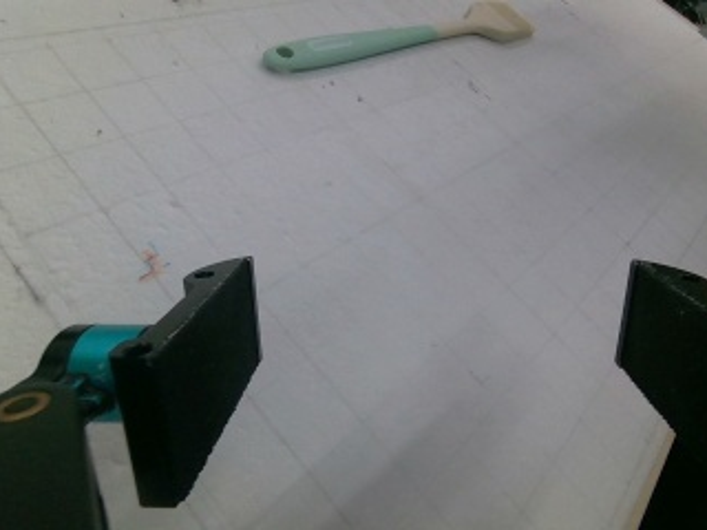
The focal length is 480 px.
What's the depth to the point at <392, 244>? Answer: 0.170 m
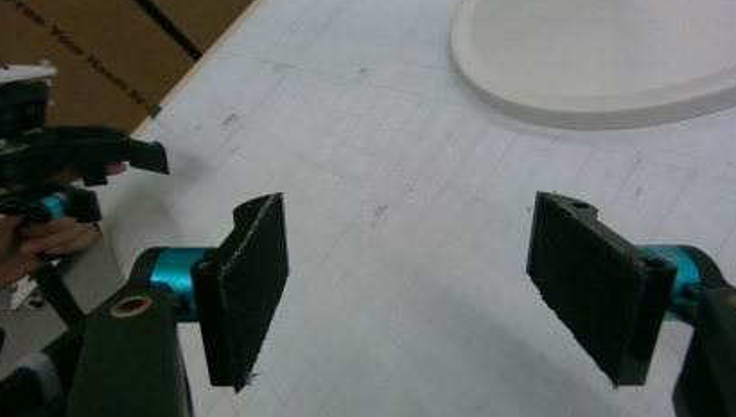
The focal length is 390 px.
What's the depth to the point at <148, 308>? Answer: 0.065 m
